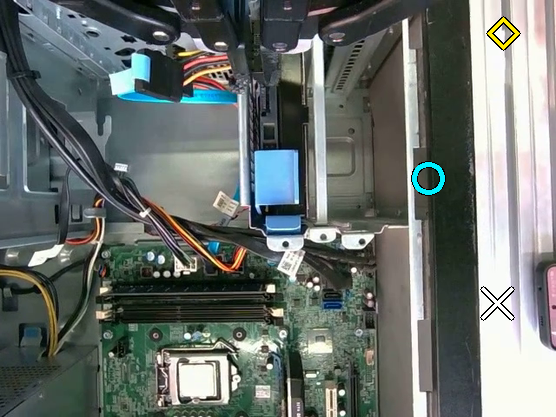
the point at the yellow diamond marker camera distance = 12.6 in
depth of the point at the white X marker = 12.4 in
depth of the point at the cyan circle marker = 5.9 in
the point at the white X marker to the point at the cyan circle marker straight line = 9.5 in
